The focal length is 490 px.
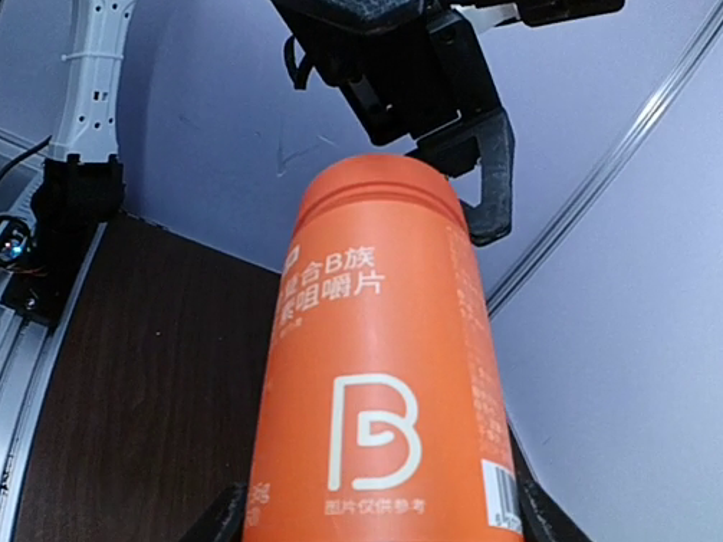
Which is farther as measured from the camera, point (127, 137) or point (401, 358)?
point (127, 137)

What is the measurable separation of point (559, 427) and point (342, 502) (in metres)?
0.799

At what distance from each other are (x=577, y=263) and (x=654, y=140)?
0.283 meters

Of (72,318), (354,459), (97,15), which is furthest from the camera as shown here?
(72,318)

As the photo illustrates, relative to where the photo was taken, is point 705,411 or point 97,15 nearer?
point 97,15

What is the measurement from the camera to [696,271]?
0.638 m

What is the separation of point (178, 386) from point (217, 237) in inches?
13.25

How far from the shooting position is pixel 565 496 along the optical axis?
0.685m

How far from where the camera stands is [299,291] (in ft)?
0.331

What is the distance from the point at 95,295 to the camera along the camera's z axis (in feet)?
1.672

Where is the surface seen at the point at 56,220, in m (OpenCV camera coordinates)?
(-0.304, -0.046, 0.420)

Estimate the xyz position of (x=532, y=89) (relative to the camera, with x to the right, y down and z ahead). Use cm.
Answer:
(27.9, -29.4, 72.5)

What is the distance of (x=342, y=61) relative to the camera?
0.186m

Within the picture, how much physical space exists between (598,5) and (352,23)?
4.98 inches

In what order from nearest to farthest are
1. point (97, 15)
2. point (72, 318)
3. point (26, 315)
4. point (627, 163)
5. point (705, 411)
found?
point (97, 15) < point (26, 315) < point (72, 318) < point (705, 411) < point (627, 163)

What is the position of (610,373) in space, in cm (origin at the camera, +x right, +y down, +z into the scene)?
(40.2, 17.0, 71.2)

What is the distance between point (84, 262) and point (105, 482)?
0.926ft

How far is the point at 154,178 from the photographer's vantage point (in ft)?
2.266

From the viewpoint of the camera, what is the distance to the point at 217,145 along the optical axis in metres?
0.684

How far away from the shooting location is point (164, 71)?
1.962 ft

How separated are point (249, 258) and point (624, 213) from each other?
0.671 meters

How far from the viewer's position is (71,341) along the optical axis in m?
0.443

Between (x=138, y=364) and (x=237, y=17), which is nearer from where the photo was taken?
(x=138, y=364)
